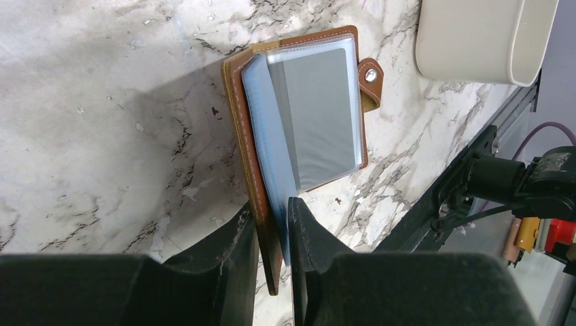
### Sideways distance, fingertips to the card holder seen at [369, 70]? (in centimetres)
6.5 centimeters to the right

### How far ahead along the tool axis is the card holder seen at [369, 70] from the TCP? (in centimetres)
10.8 centimeters

